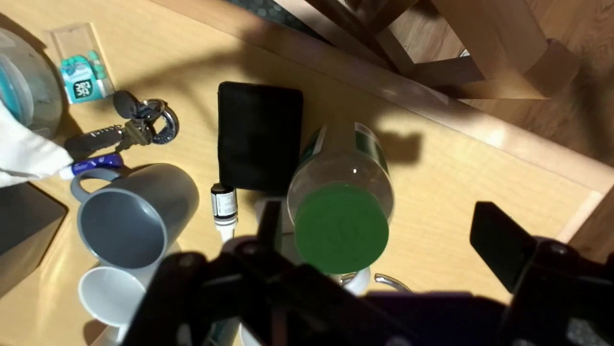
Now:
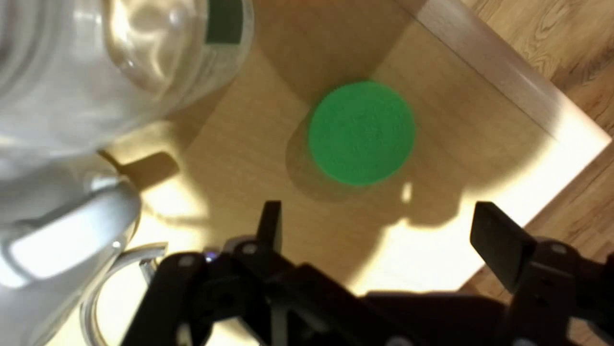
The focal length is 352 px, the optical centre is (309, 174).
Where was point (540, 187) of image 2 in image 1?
[576, 211]
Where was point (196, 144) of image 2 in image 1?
hidden
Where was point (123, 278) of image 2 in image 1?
hidden
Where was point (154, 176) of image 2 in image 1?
hidden
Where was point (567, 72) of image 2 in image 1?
out of view
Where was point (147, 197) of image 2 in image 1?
hidden
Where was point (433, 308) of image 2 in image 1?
on the gripper
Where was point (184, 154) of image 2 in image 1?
hidden
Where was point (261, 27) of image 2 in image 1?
[391, 160]
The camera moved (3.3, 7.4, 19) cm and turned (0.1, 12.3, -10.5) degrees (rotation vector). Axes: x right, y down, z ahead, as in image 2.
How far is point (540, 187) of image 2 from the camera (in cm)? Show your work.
Match in image 1: (576, 211)
Lens distortion: small
Without the rotation = (576, 211) rotated by (-0.1, -12.3, 10.5) degrees = (463, 243)
Disparity in x = 463 - 540 = -77 px
Pixels from centre = 463 - 309 = 154 px
Depth = (focal length · move right - pixels from centre · move ahead) / disparity = (352 · 3.3 - 154 · 19) / (-77) = (1161.6 - 2926) / (-77) = -1764.4 / (-77) = 22.9 cm
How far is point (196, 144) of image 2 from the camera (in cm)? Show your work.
Match in image 1: hidden, so can't triangulate
Depth ≈ 21.0 cm
